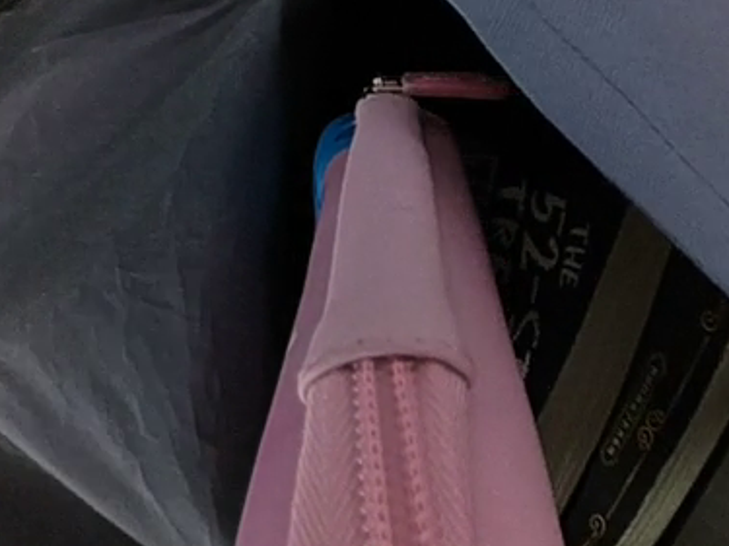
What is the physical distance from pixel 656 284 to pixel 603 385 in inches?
1.33

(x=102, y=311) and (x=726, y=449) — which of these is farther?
(x=102, y=311)

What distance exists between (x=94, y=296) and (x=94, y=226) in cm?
2.4

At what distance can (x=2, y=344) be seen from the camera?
0.722ft

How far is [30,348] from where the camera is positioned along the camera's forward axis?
220 mm

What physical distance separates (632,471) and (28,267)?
0.212 m

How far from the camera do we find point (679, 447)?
0.171m

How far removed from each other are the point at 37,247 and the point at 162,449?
0.084m

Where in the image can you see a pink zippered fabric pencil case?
[411, 545]

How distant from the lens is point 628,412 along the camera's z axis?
0.184 meters

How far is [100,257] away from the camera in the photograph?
21.8 centimetres

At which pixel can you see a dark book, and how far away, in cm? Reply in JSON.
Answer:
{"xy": [630, 383], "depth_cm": 18.4}

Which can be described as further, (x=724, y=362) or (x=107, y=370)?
(x=107, y=370)

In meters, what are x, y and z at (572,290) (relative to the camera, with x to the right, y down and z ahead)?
(0.059, 0.005, 0.184)

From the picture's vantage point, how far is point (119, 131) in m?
0.213

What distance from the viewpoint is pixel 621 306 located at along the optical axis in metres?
0.178

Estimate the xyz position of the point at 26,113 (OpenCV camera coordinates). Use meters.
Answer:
(-0.119, -0.055, 0.210)

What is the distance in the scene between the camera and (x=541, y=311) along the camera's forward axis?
0.193 metres
